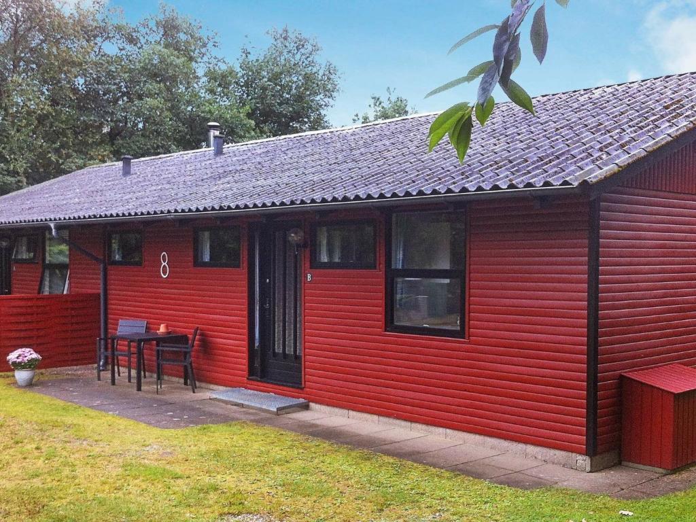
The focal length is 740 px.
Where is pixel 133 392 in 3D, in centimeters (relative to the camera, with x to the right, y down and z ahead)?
(-289, 177, 992)

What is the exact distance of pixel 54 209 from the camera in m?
13.6

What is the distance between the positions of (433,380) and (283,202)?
2.55m

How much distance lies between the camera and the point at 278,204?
8.23 meters

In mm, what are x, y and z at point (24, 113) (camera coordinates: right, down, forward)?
(-10891, -4982, 24828)

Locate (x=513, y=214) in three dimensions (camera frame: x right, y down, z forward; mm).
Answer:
(1522, -428, 6777)

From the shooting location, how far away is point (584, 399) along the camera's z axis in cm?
624

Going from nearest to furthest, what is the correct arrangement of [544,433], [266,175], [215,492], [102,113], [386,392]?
[215,492] < [544,433] < [386,392] < [266,175] < [102,113]

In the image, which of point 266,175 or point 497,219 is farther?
point 266,175

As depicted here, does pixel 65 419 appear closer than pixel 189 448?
No

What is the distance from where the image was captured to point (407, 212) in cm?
770

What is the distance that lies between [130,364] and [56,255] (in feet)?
14.1

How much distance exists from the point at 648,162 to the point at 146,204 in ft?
23.8

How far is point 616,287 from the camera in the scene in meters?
6.50

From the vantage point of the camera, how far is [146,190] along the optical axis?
1260 cm

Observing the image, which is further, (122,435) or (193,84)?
(193,84)

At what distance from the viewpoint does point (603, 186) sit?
19.5 ft

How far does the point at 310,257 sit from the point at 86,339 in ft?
17.7

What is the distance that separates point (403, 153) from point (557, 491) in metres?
4.98

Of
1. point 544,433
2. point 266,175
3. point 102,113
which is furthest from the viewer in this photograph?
point 102,113

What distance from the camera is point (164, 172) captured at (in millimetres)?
14281

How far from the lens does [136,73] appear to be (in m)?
29.6

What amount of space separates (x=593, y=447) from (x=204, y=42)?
34.9m
